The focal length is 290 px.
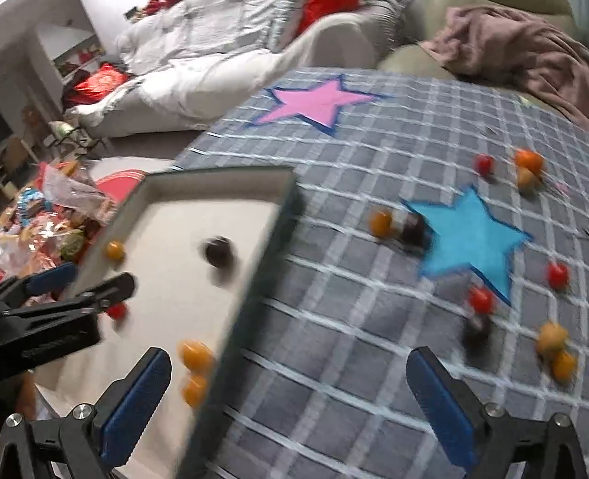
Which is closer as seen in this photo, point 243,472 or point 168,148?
point 243,472

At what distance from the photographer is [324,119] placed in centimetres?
37.9

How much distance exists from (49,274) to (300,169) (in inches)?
10.92

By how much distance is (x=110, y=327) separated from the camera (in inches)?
8.88

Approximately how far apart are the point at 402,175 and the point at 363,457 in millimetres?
254

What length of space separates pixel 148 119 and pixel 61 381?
5.598 ft

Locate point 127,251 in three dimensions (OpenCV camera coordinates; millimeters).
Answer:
(-192, 10, 288)

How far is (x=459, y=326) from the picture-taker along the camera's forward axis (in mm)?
169

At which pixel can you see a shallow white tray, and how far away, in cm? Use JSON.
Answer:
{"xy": [212, 176], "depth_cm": 29.6}

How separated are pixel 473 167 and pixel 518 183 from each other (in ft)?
0.185

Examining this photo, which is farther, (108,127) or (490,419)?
(108,127)

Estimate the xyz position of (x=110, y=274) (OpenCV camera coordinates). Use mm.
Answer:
(-209, 34, 273)

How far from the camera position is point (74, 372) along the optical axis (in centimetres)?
20.0

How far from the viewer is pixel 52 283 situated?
0.599ft

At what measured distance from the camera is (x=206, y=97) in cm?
115.6

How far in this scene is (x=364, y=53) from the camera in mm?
722

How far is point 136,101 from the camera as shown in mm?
1408
